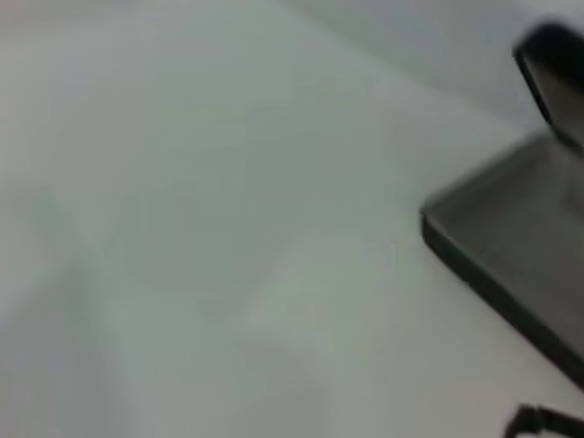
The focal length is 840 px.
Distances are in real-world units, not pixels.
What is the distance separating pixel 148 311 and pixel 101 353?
0.076 feet

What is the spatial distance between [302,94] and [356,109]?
28 millimetres

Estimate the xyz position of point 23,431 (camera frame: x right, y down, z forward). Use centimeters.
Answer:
(-9.5, 7.5, 29.3)

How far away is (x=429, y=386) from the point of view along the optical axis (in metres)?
0.28

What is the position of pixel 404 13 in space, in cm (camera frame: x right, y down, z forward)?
(5.3, -9.6, 40.8)

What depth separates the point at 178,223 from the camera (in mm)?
344

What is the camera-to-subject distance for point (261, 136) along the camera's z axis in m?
0.37

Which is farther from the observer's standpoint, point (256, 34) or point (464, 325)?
point (256, 34)

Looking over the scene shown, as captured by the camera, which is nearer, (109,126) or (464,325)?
(464,325)

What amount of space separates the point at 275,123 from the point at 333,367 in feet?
0.42

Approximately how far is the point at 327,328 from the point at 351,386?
0.082ft

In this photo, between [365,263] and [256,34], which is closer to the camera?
[365,263]

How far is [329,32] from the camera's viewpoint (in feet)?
1.33

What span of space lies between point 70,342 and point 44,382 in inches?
0.71

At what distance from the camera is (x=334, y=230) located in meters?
0.33

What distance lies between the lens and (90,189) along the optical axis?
366 mm

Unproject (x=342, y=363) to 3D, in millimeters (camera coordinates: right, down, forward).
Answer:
(17, 49, 288)

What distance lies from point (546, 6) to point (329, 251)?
0.16 meters

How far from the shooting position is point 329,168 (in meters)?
0.35

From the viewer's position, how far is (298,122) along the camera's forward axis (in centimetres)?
37.2

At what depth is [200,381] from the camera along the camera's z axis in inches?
11.46
